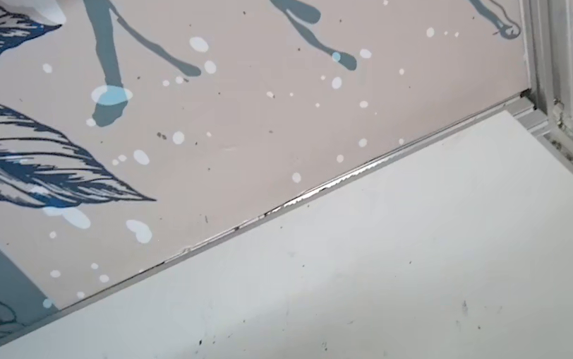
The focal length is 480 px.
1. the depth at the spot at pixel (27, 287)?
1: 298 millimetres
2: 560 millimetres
2
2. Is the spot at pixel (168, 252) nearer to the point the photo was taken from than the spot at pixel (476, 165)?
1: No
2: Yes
1
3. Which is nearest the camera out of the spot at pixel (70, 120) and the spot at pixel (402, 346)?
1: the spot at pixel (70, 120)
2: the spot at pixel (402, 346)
2
